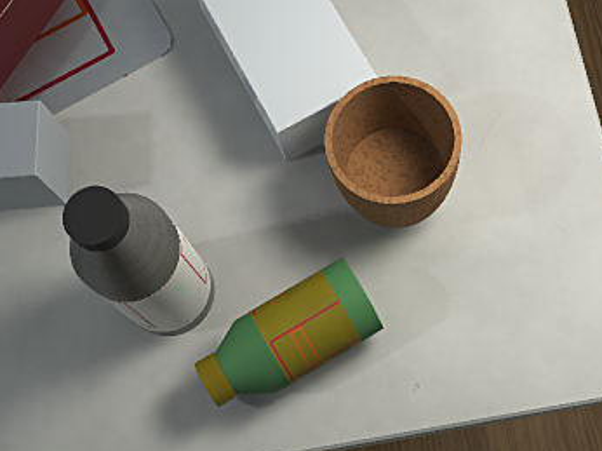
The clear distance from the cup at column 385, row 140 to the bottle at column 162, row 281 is 9.3 cm.
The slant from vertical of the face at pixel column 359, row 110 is 2 degrees.
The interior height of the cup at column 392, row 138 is 6.3 cm.
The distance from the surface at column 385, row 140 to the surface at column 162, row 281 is 19.2 cm.
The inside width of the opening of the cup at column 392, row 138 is 7.2 cm.
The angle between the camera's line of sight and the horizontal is 73 degrees.
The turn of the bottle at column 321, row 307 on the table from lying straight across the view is 30 degrees.
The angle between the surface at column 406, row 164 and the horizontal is 0 degrees.
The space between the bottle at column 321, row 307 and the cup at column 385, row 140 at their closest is 3.0 cm.
